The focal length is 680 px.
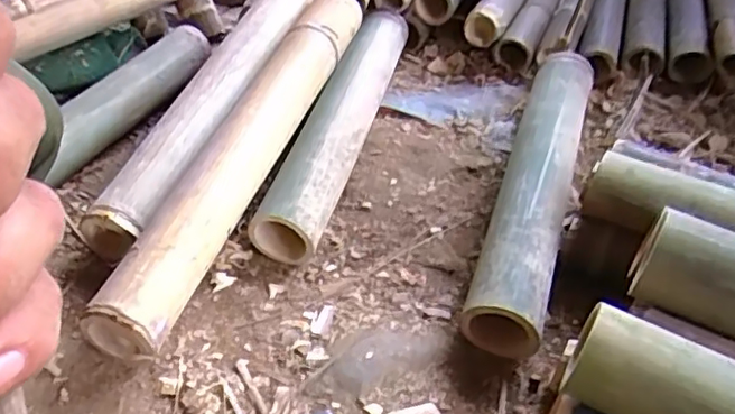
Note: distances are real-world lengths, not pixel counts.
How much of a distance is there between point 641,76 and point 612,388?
0.674 meters

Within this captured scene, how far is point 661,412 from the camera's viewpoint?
1.657ft

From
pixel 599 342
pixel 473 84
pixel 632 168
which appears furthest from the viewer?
pixel 473 84

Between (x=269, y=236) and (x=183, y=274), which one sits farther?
(x=269, y=236)

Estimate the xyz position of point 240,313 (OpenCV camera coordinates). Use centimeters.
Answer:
(-13.2, 11.1, 69.1)

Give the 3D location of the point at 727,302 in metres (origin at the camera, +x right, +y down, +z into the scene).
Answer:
(0.275, 0.074, 0.552)

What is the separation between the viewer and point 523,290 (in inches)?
25.18

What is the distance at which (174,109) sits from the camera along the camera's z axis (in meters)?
0.808

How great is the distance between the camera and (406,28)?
1.050 m

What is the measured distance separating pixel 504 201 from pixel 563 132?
0.477 ft

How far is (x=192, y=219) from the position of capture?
0.656 m

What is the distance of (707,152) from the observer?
0.947 meters

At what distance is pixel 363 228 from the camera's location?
2.604 ft

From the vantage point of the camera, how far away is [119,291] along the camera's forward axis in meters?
0.587

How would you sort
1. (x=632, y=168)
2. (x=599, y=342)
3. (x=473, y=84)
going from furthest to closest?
(x=473, y=84) > (x=632, y=168) > (x=599, y=342)

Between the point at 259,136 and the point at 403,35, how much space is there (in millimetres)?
391

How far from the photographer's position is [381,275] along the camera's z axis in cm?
74.7

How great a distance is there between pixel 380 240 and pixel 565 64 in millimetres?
374

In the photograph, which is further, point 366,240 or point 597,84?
point 597,84

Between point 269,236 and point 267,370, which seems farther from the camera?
point 269,236

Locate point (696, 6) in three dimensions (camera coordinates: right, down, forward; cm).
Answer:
(50.3, -30.9, 110.8)

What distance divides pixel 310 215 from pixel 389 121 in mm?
289

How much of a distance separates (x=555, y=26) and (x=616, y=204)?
0.493 meters
